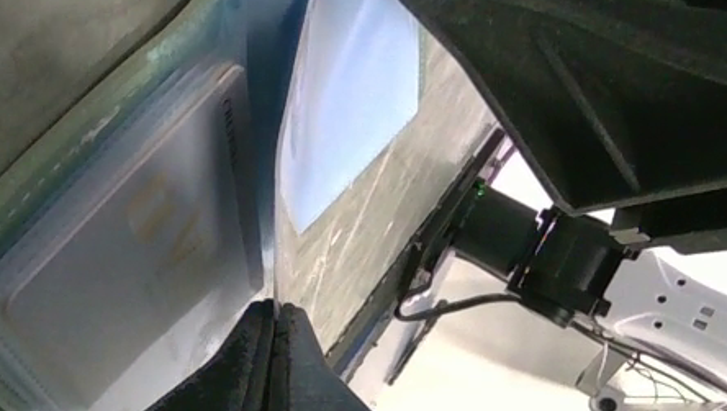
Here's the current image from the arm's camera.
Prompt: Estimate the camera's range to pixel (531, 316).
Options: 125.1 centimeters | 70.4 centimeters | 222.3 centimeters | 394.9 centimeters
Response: 125.1 centimeters

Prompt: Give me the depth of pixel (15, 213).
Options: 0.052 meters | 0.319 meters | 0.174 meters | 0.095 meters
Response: 0.095 meters

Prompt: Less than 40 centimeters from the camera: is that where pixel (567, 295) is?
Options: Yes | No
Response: No

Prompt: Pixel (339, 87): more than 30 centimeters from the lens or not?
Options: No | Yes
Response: No

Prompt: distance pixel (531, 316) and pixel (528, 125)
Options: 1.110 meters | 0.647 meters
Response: 1.110 meters

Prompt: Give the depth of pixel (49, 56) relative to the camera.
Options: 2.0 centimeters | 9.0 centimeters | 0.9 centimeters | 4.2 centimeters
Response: 9.0 centimeters

